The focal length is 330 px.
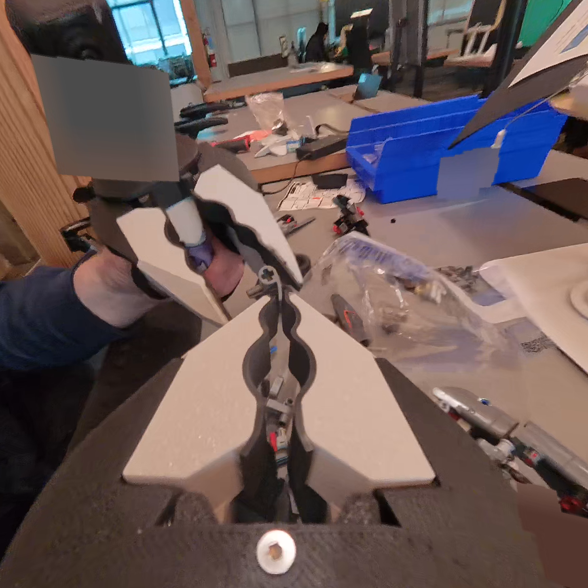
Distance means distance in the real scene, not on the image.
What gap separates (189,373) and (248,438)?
28mm

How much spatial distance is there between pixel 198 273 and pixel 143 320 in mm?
247

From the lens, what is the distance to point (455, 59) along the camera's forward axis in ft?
8.913

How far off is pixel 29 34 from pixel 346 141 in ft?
2.317

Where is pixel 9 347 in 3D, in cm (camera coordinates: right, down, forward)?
(-29.9, 5.8, 32.2)

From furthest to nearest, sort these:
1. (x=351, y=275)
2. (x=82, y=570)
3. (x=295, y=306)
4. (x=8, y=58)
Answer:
1. (x=8, y=58)
2. (x=351, y=275)
3. (x=295, y=306)
4. (x=82, y=570)

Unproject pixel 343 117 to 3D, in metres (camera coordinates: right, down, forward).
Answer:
(0.153, -0.557, 1.123)

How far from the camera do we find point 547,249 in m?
0.417

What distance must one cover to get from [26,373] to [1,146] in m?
0.437

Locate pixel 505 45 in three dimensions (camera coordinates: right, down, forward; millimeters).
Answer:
(532, -622, 930)

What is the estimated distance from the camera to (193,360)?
0.297ft

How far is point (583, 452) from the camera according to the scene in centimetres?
21.8

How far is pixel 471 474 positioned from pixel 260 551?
4.4 centimetres

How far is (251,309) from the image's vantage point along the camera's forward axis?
117mm

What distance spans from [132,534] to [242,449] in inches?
0.94

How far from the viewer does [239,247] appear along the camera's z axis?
22.2 cm

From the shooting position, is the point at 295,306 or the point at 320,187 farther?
the point at 320,187

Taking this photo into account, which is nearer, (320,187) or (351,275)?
(351,275)

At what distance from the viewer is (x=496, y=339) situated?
0.303 metres

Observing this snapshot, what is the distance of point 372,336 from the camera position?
32.4 centimetres

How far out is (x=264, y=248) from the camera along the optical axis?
0.170m

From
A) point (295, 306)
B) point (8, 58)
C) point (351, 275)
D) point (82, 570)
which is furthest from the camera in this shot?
point (8, 58)
